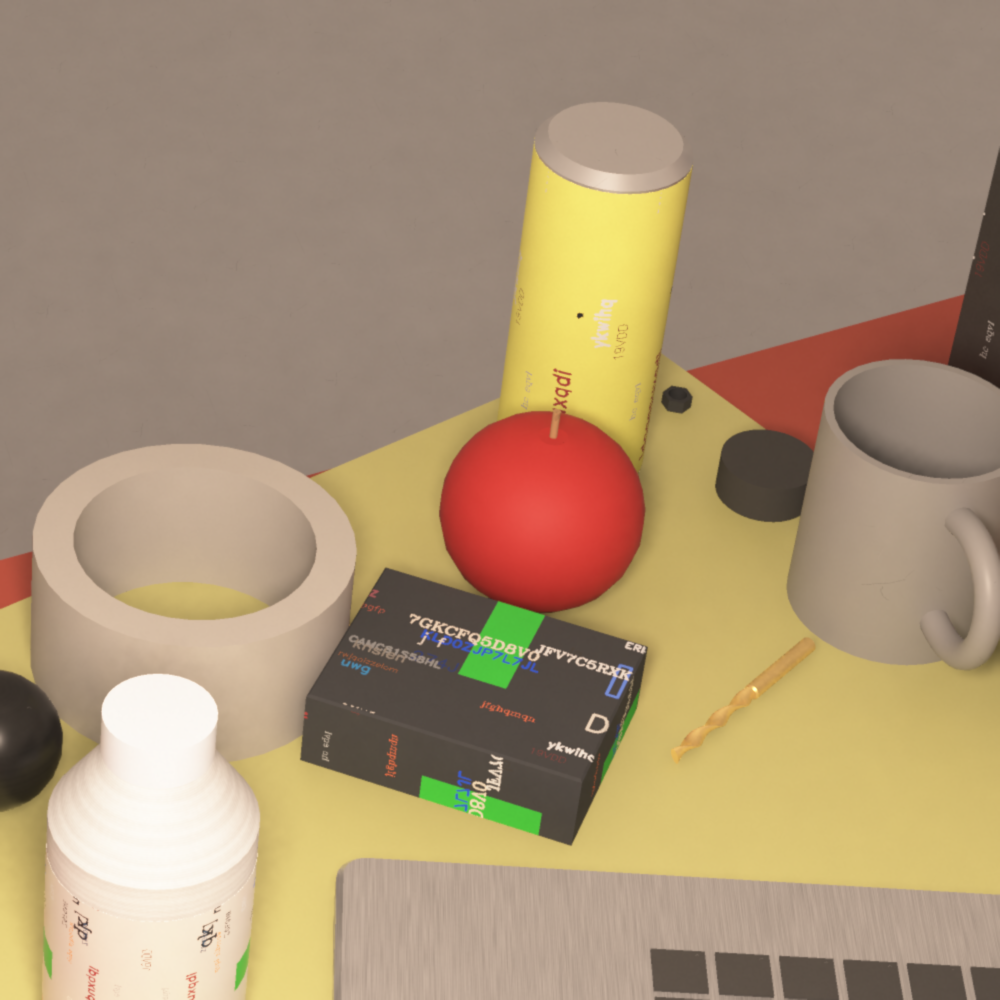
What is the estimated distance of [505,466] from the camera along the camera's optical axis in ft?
3.364

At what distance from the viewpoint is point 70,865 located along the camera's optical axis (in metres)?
0.831

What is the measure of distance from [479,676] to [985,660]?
0.539 feet

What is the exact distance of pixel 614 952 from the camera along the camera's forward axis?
3.029 ft

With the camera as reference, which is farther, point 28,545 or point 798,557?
point 28,545

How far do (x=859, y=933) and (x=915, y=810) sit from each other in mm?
74

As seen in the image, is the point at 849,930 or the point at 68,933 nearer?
the point at 68,933

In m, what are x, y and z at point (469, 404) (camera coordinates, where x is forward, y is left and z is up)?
(2.637, 0.025, 0.079)

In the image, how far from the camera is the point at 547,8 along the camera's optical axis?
3.181 m

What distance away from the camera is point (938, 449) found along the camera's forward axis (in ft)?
3.549

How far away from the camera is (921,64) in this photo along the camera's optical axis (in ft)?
10.408

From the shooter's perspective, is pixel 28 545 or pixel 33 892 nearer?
pixel 33 892

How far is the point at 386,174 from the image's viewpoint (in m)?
2.904

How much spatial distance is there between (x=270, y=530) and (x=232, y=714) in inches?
3.11

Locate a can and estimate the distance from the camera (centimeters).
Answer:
(597,268), 104.7 centimeters

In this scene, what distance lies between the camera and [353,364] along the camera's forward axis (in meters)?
2.664

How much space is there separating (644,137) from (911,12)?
2270 mm

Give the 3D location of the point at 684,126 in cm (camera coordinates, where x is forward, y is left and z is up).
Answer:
(302.8, -17.6, 35.6)
